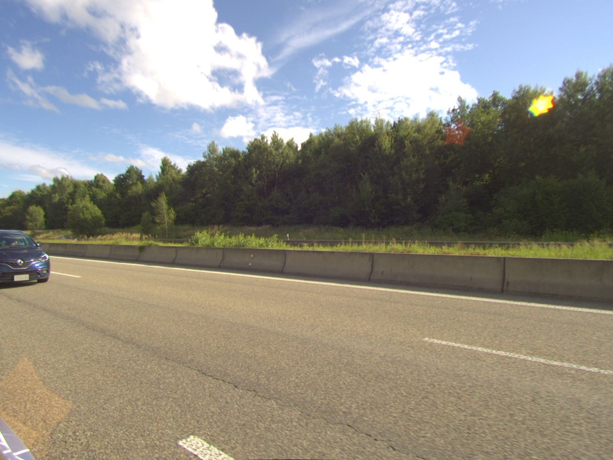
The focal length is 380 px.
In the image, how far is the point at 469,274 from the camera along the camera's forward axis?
9.62 metres

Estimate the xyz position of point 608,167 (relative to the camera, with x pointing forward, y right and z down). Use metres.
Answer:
(36.19, 27.78, -5.60)

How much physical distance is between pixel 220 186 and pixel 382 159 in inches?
1342

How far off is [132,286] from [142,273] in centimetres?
441

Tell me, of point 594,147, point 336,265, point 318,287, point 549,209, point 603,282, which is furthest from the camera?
point 594,147

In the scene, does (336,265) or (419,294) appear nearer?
(419,294)

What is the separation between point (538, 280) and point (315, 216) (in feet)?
152

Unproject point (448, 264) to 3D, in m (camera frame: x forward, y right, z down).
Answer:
(9.95, 3.64, 0.85)

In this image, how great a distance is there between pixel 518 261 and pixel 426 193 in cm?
4353

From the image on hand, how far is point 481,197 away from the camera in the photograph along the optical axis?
48.1 metres

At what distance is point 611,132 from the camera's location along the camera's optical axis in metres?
35.0

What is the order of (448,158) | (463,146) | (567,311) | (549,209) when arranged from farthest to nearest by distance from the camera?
(448,158)
(463,146)
(549,209)
(567,311)

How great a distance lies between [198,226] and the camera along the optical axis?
232ft

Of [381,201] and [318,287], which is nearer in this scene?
[318,287]

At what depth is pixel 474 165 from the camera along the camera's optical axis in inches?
1849

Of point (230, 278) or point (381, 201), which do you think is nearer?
point (230, 278)

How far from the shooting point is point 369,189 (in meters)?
47.2

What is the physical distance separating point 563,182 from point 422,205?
15790 mm

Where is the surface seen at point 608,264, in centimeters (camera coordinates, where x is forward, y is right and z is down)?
(797, 610, 68)

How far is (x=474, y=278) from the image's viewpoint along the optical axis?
374 inches

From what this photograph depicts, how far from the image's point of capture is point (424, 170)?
46882 millimetres

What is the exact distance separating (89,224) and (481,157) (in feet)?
231

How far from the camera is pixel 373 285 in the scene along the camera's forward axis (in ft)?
35.4
